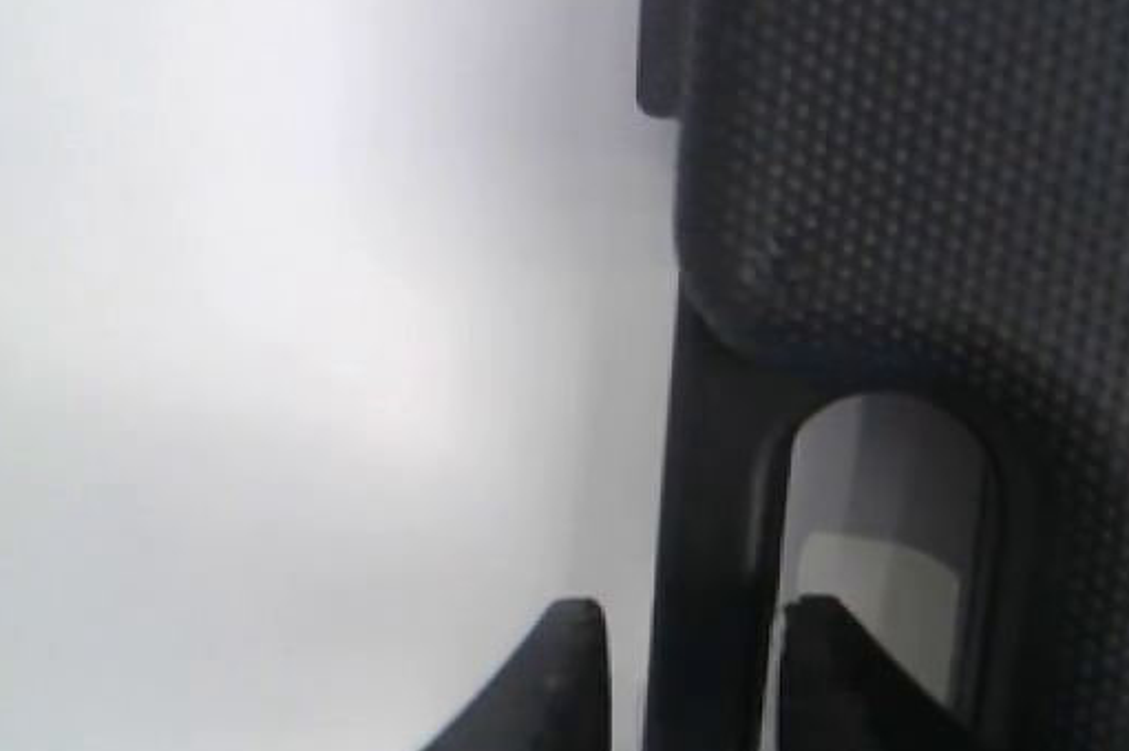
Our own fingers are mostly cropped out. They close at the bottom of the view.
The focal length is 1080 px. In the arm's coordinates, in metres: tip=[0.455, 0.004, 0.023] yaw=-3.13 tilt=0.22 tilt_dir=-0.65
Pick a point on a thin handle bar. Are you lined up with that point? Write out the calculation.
Thin handle bar: at (708, 462)
Where the gripper would land: (705, 698)
Offset right in the picture ~ -0.001 m
Offset up in the picture ~ 0.028 m
Picture right, in the arm's axes = (cos(yaw), sin(yaw)) = (cos(-3.13), sin(-3.13)) = (-1.000, -0.012)
Picture up, in the arm's axes = (-sin(yaw), cos(yaw)) = (0.012, -1.000)
Move = offset right * picture right + offset up * picture up = -0.001 * (-1.000, -0.012) + 0.028 * (0.012, -1.000) = (0.001, -0.028) m
Target = tip + move = (0.455, 0.004) + (0.001, -0.028) = (0.456, -0.024) m
Length of the move = sqrt(0.001**2 + (-0.028)**2) = 0.028 m
Lined up (within 0.02 m)? 0.028 >= 0.02, so no
